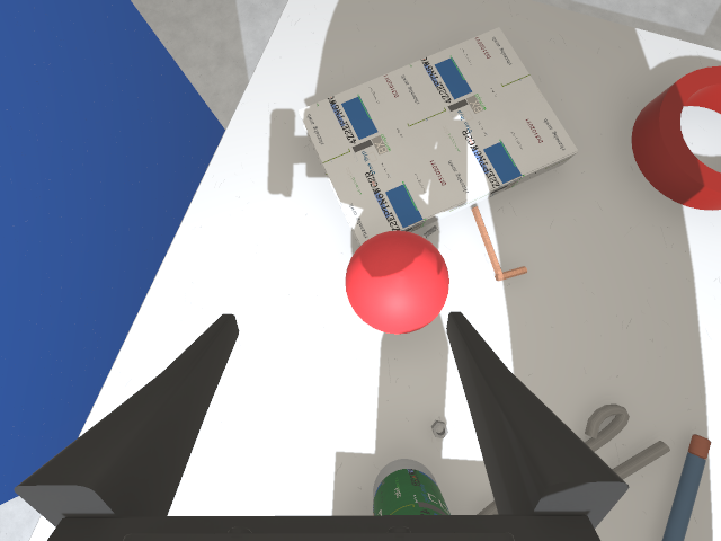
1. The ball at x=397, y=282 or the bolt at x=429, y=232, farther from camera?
The bolt.
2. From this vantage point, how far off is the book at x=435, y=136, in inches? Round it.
9 inches.
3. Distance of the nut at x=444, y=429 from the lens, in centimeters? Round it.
21 centimeters.
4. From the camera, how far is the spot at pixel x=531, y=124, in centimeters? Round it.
23 centimeters.
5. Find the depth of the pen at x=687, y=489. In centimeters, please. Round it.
20 centimeters.
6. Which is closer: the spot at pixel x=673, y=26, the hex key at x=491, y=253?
The hex key at x=491, y=253.
